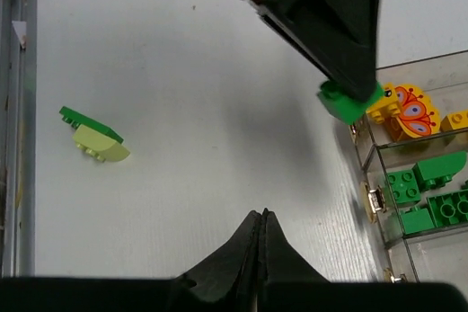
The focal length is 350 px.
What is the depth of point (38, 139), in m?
0.404
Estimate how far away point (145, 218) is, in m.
0.364
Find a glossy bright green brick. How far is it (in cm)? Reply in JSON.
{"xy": [75, 119], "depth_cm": 37.2}
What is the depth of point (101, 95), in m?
0.416
